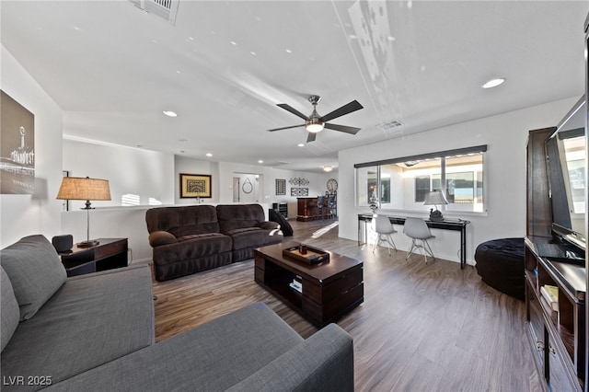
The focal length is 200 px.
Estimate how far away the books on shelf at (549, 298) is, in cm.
108.8
